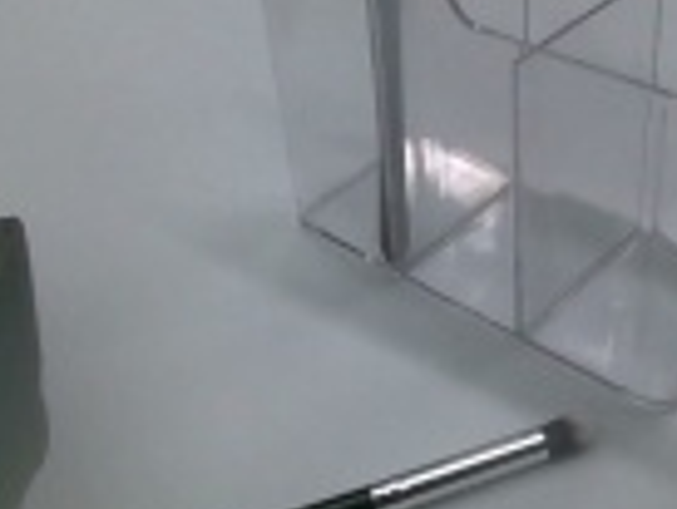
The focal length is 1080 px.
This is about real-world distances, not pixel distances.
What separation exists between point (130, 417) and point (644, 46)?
15.2 cm

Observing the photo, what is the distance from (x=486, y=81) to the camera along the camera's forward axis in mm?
226

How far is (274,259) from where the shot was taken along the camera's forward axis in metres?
0.306

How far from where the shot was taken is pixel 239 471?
248 millimetres

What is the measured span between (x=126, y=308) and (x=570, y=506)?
0.430 feet

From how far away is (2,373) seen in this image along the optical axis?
0.080 meters

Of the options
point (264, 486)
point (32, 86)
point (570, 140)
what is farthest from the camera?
point (32, 86)

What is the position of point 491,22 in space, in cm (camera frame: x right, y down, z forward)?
(4.0, -6.0, 27.1)

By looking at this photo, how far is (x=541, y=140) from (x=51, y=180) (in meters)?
0.183

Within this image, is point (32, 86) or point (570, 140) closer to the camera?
point (570, 140)

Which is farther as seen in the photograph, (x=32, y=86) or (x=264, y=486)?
(x=32, y=86)

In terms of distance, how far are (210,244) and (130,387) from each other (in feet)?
0.185

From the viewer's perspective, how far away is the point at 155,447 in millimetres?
256

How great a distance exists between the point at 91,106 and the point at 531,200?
7.82 inches

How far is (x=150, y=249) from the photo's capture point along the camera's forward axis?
315mm

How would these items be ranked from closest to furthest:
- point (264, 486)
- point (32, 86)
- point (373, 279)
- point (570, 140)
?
point (570, 140)
point (264, 486)
point (373, 279)
point (32, 86)

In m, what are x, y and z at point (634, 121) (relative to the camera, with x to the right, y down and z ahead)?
(0.058, -0.026, 0.203)

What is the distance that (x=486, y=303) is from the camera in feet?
0.883

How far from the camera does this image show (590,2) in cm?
26.5

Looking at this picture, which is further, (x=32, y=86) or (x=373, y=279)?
(x=32, y=86)

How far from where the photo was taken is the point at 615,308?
0.236 meters

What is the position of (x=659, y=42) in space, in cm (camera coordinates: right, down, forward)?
(7.9, -5.2, 25.5)

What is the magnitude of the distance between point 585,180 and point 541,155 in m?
0.012
